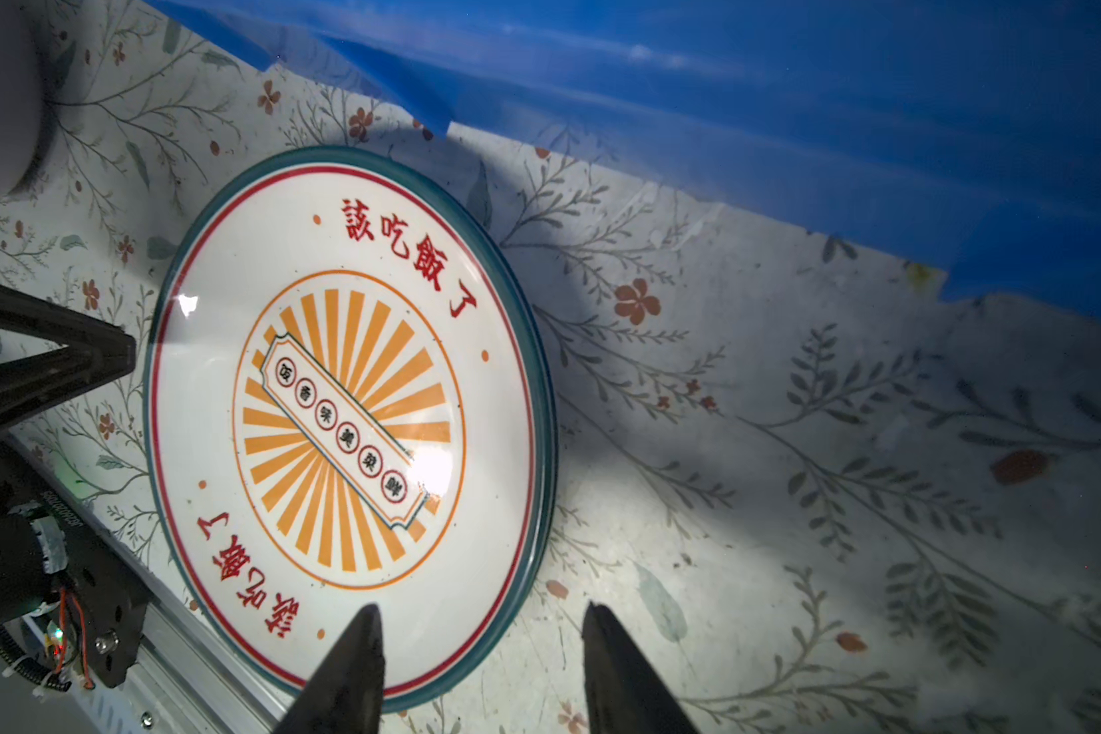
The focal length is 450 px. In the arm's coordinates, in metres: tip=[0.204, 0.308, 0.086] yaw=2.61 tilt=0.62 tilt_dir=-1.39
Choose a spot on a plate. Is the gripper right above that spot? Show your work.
Plate: pixel (352, 442)
Where the gripper would land: (547, 549)
Gap right in the image ≈ -0.088 m
Gap up in the image ≈ 0.024 m
Image right, in the arm's axes = (cos(yaw), sin(yaw)) = (cos(2.61), sin(2.61)) = (-0.862, 0.507)
Image up, in the arm's axes = (-sin(yaw), cos(yaw)) = (-0.507, -0.862)
Move = gap right × image right + gap up × image up = -0.088 × (-0.862, 0.507) + 0.024 × (-0.507, -0.862) = (0.064, -0.065) m
Goal = tip + move = (0.204, 0.308) + (0.064, -0.065) = (0.268, 0.243) m
Length of the move = √(0.064² + (-0.065)²) = 0.091 m
Lined up (within 0.02 m)? 0.091 ≥ 0.02, so no
